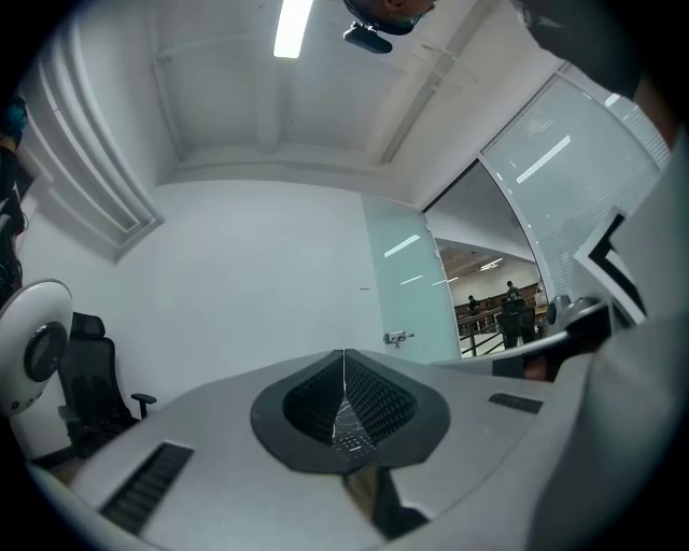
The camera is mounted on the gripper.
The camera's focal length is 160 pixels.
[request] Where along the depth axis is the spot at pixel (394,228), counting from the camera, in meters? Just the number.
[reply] 1.554
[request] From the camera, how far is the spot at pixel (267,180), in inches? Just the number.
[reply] 55.8
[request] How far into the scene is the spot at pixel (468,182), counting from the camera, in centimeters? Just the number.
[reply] 264.8
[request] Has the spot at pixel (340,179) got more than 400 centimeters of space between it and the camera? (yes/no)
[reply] no
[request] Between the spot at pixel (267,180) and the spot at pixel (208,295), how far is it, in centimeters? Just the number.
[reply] 119.8
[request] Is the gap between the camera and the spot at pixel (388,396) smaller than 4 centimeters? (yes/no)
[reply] no
